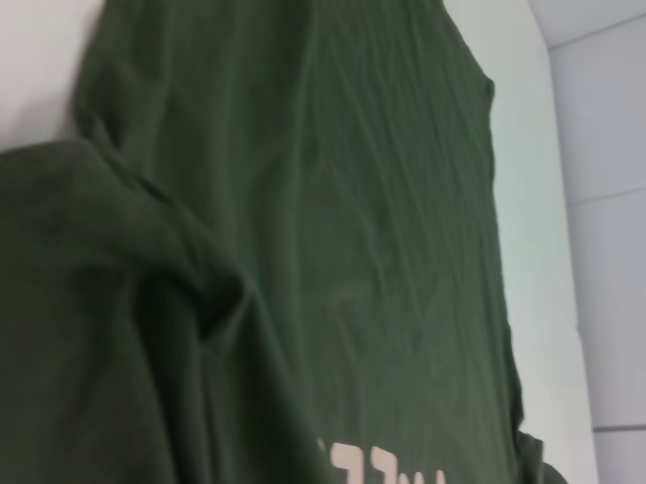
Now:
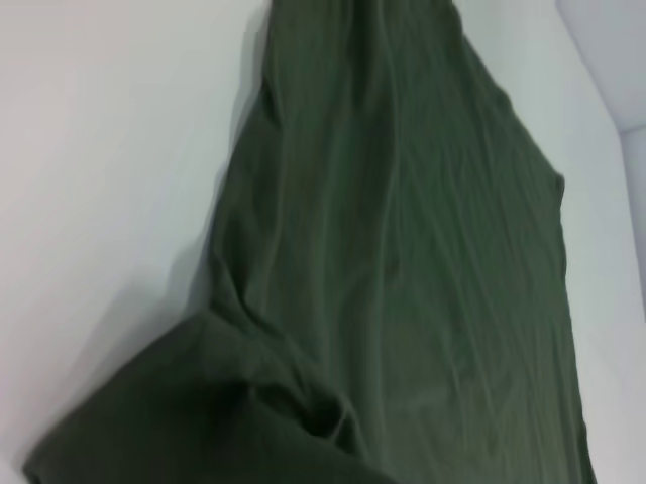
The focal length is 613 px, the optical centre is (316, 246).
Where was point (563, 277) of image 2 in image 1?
[491, 184]
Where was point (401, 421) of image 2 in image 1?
[319, 315]
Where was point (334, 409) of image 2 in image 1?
[235, 287]
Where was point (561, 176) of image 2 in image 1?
[491, 81]
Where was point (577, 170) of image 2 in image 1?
[507, 79]
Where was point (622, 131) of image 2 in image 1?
[551, 47]
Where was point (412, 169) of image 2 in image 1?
[333, 49]
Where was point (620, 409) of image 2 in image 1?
[543, 316]
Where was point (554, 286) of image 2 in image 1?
[482, 192]
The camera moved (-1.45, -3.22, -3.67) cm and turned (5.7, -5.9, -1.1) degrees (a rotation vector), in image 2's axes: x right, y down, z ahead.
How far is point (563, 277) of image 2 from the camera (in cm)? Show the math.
In image 1: (491, 184)
Lens distortion: small
Without the rotation = (491, 184) rotated by (-5.7, 5.9, 1.1) degrees = (561, 248)
Disparity in y = 248 − 277 = -29 px
Pixels from centre = 248 − 246 = 2 px
Depth = (focal length × move down − pixels from centre × move ahead) ÷ disparity = (613 × (-3.22) − 2 × (-3.67)) ÷ (-29) = (-1973.86 − (-7.34)) ÷ (-29) = -1966.52 ÷ (-29) = 67.8 cm
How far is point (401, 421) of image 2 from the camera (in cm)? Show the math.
In image 1: (319, 315)
Lens distortion: small
Without the rotation = (319, 315) rotated by (-5.7, 5.9, 1.1) degrees = (381, 379)
Disparity in y = 379 − 421 = -42 px
Pixels from centre = 379 − 246 = 133 px
Depth = (focal length × move down − pixels from centre × move ahead) ÷ disparity = (613 × (-3.22) − 133 × (-3.67)) ÷ (-42) = (-1973.86 − (-488.11)) ÷ (-42) = -1485.75 ÷ (-42) = 35.4 cm
